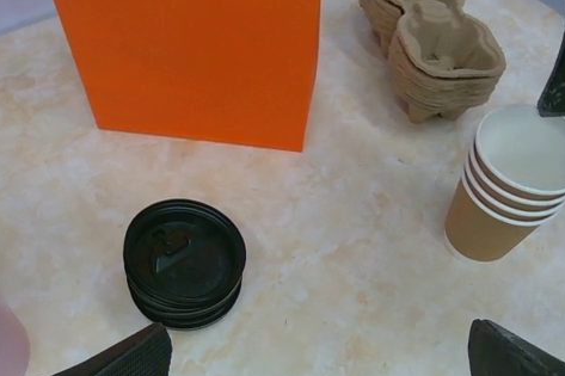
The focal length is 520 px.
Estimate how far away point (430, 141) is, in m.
0.563
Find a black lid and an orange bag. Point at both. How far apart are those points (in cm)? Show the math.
Black lid: at (185, 251), depth: about 41.0 cm
Orange bag: at (196, 50), depth: about 43.4 cm
Difference in the image plane: about 17.0 cm
Depth difference = 43.4 - 41.0 = 2.4 cm
Total distance = sqrt(difference in the image plane^2 + depth difference^2) = sqrt(17.0^2 + 2.4^2) = 17.2 cm
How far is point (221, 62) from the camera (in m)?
0.442
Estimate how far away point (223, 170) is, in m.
0.515
